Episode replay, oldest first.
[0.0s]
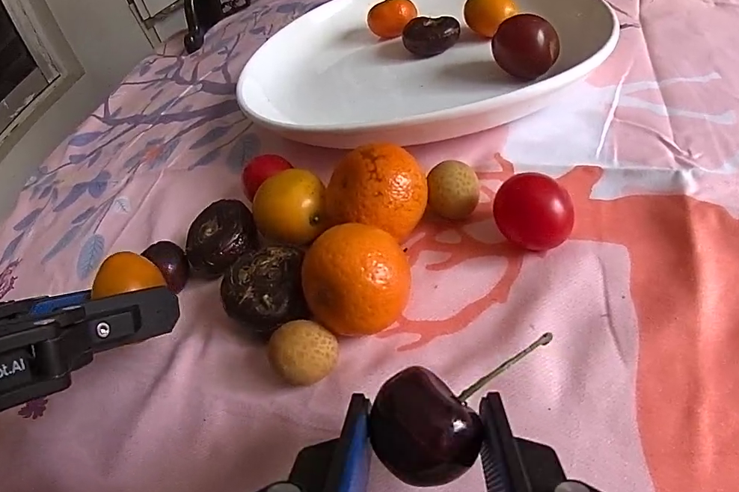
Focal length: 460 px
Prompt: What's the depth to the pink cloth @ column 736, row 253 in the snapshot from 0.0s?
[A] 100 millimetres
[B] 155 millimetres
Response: B

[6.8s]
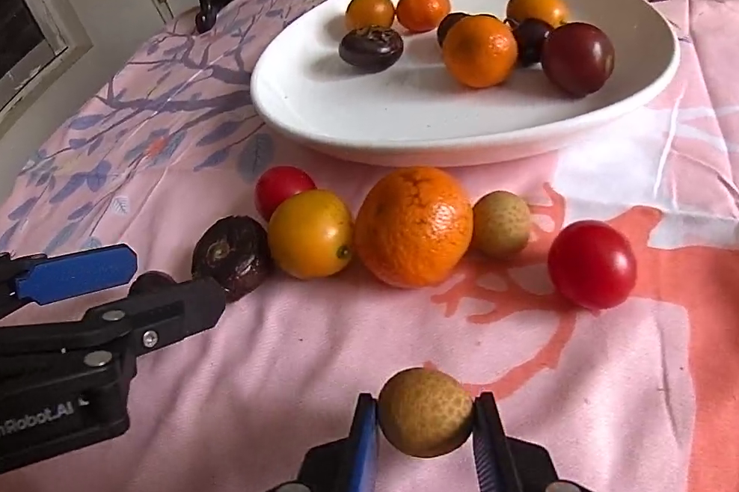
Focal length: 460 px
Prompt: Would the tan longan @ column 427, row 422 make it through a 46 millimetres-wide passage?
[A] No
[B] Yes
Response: B

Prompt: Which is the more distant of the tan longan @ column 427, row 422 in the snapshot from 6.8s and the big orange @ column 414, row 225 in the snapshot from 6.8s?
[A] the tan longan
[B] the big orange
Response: B

